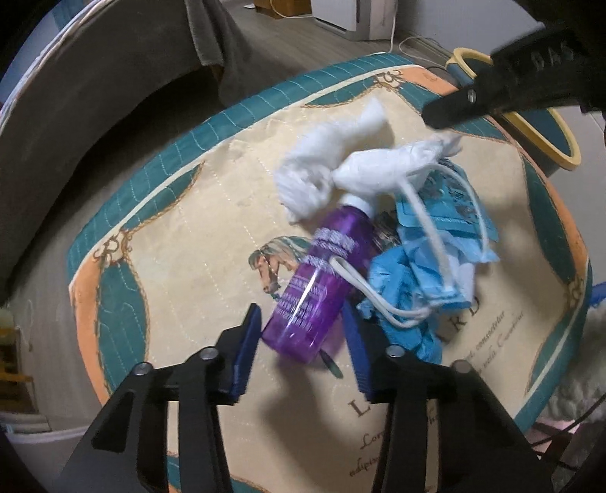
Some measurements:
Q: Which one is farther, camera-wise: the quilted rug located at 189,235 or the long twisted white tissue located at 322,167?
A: The quilted rug.
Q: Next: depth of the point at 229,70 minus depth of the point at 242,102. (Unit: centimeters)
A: ~26.3 centimeters.
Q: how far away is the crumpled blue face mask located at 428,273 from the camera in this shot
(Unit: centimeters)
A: ~9.5 centimeters.
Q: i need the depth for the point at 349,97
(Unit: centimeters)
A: ~18.7 centimeters.
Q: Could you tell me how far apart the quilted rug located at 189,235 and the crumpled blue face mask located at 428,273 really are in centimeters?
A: ~15.7 centimeters.
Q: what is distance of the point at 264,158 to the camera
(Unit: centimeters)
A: ~17.4 centimeters.
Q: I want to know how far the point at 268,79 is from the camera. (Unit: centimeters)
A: ~58.0 centimeters.
